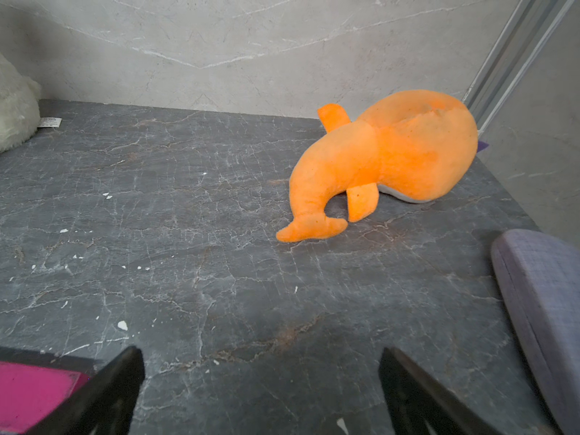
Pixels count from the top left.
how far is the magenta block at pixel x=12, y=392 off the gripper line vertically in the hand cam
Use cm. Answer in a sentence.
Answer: The up/down offset of the magenta block at pixel x=12, y=392 from the tool axis, in the tool frame, is 5.6 cm down.
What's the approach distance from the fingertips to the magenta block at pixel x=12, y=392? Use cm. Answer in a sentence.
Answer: The approach-axis offset between the TCP and the magenta block at pixel x=12, y=392 is 1.8 cm.
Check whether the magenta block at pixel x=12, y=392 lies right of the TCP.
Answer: No
